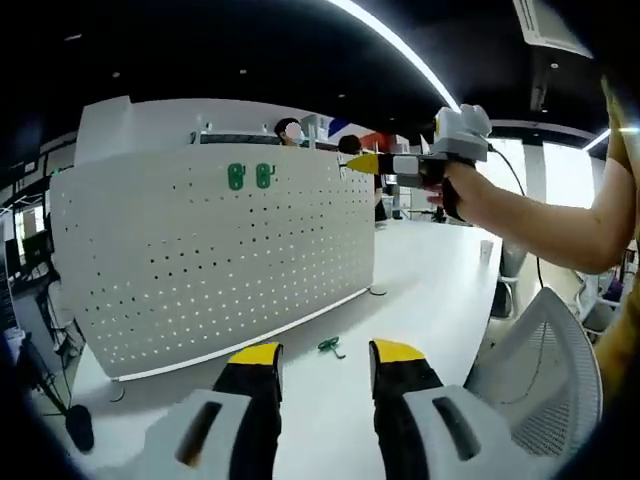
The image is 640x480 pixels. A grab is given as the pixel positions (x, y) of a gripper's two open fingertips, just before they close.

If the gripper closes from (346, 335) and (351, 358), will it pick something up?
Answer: No

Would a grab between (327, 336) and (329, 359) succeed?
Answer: Yes

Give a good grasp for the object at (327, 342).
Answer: [[315, 349], [343, 342]]

